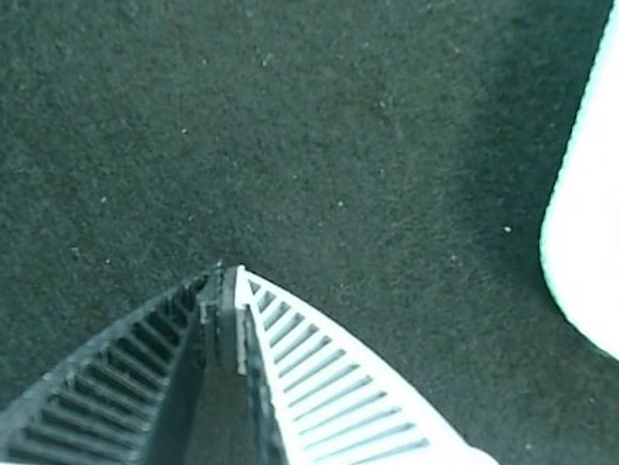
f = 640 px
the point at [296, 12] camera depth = 15.0 centimetres
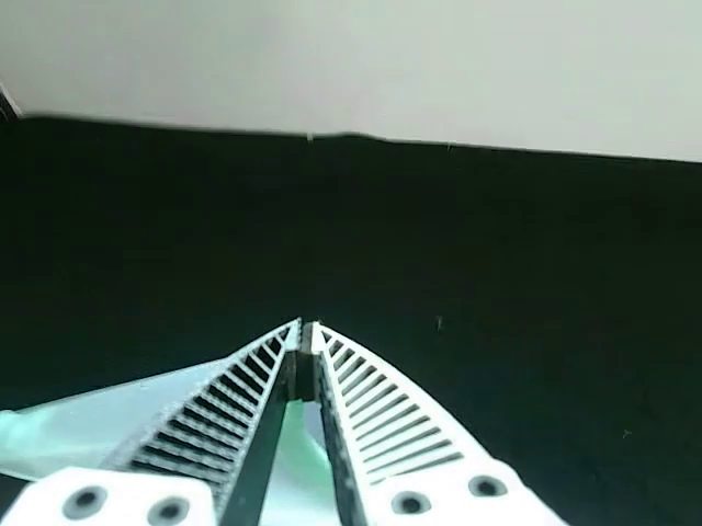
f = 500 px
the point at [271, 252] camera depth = 40.3 centimetres
